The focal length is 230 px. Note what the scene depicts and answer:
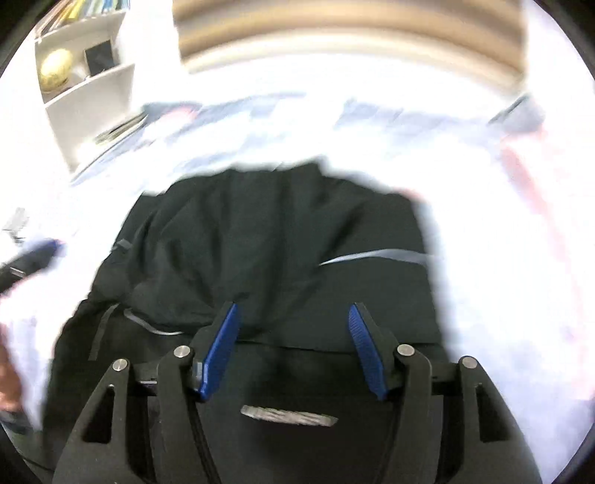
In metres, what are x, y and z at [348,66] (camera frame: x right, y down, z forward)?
(0.189, -0.663, 0.628)

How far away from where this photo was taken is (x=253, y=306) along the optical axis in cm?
24.0

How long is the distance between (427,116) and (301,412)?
2.834 feet

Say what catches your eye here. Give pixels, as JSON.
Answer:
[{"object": "garment", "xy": [283, 238]}]

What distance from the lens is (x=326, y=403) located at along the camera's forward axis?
165 millimetres

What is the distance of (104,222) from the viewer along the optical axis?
386 millimetres

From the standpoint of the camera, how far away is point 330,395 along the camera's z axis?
17.1 cm

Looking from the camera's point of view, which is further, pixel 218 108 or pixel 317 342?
pixel 218 108

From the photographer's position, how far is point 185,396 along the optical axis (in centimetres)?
5.4

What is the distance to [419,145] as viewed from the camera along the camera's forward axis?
0.502 m

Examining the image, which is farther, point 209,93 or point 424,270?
point 209,93

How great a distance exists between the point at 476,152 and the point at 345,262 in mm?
596

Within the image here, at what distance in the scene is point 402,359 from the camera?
0.070 metres

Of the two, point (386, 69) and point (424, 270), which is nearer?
point (424, 270)

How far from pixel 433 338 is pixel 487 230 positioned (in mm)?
257

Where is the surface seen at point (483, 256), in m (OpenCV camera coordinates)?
(0.292, 0.012, 0.269)

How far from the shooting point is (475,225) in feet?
1.017
